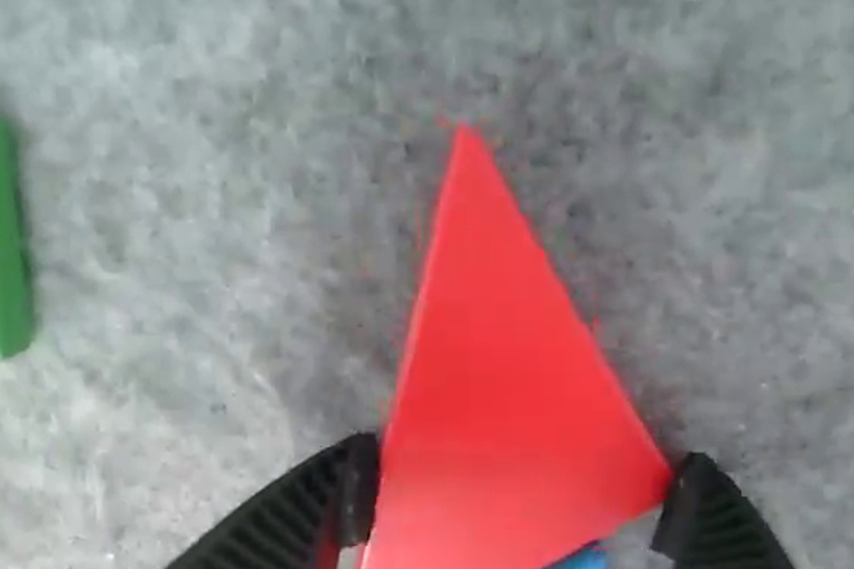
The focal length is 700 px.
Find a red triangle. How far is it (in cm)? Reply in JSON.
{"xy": [521, 455], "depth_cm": 11.2}
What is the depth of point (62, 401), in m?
0.124
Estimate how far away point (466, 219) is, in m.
0.103
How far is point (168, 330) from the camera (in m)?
0.118
